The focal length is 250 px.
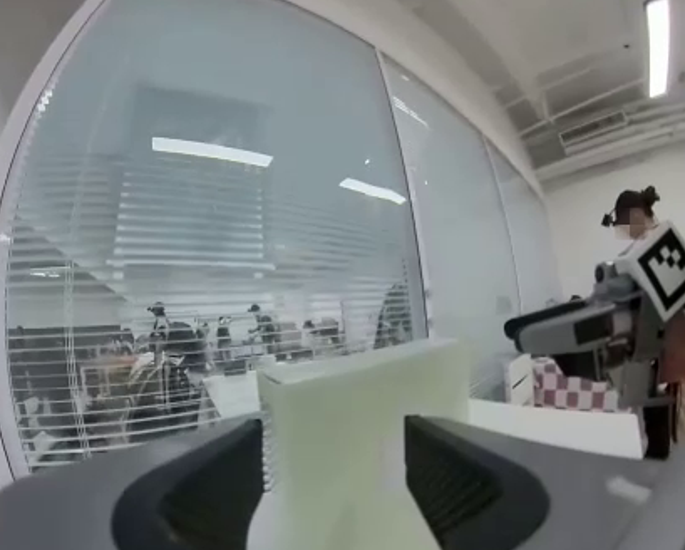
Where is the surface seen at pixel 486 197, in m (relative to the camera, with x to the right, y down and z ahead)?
(0.836, -0.462, 1.355)

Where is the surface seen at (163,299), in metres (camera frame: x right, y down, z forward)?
(-0.319, 0.039, 0.388)

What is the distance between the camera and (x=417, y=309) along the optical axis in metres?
0.778

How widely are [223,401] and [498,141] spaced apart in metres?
2.536

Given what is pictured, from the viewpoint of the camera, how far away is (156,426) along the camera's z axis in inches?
12.99

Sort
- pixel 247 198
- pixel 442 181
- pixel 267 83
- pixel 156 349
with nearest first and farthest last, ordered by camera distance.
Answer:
pixel 156 349
pixel 247 198
pixel 267 83
pixel 442 181

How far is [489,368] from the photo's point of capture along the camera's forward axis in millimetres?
1023

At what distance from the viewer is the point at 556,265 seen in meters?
2.675

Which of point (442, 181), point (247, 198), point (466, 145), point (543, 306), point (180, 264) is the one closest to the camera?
point (180, 264)

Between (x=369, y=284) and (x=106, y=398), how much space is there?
63.5 centimetres

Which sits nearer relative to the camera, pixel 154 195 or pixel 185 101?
pixel 154 195

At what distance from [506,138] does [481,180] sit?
1.380 meters

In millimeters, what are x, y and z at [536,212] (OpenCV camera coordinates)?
(2084, -706, 2351)

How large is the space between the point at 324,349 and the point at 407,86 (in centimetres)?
127.3

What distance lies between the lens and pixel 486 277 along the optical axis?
1130mm

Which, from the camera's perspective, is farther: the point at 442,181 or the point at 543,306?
the point at 543,306

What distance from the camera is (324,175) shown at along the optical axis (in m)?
0.663

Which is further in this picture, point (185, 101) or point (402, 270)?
point (402, 270)

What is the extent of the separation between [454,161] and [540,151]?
3028 millimetres

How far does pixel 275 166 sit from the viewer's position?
0.579 meters

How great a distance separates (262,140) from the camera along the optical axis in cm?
56.9

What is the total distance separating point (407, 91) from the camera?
42.11 inches

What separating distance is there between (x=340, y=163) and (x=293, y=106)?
21.3cm
